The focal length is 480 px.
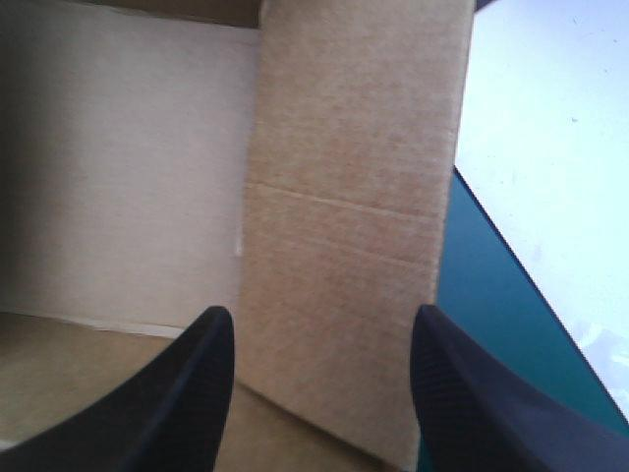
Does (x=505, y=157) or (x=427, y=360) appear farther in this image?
(x=505, y=157)

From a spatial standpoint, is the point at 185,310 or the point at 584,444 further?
the point at 185,310

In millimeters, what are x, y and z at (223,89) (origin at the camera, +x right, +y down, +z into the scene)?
(-52, -71, 282)

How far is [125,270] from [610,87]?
292mm

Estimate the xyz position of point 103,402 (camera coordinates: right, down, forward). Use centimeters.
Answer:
(-3.3, 3.0, 7.8)

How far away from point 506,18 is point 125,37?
21.6 centimetres

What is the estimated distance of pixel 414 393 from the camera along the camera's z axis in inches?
4.58

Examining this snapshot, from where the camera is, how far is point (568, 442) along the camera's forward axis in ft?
0.215

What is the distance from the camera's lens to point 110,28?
0.926ft

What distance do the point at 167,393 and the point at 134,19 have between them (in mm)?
258

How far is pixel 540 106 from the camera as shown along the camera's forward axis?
272 mm

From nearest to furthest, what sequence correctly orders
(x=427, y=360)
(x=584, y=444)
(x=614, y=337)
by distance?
1. (x=584, y=444)
2. (x=427, y=360)
3. (x=614, y=337)

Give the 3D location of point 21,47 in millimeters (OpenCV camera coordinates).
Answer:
(-170, -96, 285)

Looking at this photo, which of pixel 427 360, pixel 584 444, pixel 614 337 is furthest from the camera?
pixel 614 337

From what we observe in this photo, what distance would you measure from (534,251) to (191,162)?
0.201 meters

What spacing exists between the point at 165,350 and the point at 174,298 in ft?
0.644

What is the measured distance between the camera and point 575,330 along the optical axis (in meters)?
0.271

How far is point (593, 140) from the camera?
270 mm

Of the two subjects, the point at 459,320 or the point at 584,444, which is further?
the point at 459,320

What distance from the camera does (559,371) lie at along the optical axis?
0.890ft

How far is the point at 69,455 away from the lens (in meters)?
0.062

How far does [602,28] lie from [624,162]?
7.5 cm

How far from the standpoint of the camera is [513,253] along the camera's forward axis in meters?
0.274
